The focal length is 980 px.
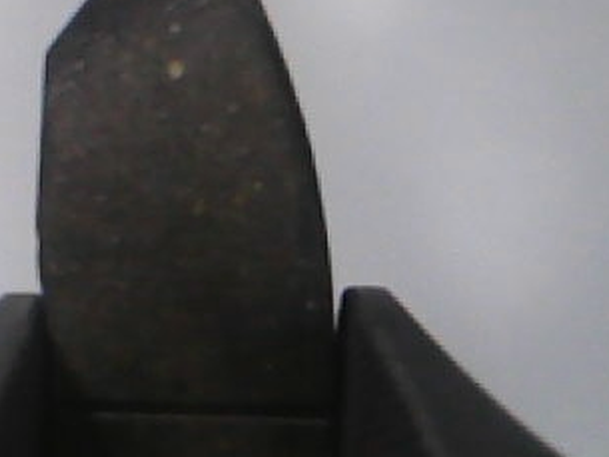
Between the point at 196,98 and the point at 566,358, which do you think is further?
the point at 566,358

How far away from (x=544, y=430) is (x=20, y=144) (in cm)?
83.7

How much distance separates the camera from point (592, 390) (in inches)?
51.90

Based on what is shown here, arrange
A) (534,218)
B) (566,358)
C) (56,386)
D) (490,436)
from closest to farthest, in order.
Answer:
(490,436) < (56,386) < (566,358) < (534,218)

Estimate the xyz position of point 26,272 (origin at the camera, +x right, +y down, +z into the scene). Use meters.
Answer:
(-0.377, 0.062, 1.322)

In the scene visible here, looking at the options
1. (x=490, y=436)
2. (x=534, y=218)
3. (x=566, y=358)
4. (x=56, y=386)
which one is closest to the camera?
(x=490, y=436)

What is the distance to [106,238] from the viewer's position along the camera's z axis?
11.7 cm

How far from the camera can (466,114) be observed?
1.650 metres

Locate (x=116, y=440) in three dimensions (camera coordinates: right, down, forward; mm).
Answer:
(-22, 25, 117)

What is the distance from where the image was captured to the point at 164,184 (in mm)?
120

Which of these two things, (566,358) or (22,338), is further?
(566,358)

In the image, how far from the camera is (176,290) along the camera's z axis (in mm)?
117

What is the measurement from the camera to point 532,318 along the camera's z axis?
1384mm

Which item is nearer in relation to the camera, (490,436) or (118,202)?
(490,436)

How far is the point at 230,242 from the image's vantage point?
119 millimetres

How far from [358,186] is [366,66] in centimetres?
29.5

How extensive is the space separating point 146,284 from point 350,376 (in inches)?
1.02

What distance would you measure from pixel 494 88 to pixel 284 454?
64.60 inches

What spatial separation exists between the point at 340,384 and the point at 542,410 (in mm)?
1215

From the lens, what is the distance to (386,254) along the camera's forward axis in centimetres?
142.8

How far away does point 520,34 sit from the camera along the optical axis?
1822mm

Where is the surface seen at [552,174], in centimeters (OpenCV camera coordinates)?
(38.0, -8.6, 157.8)
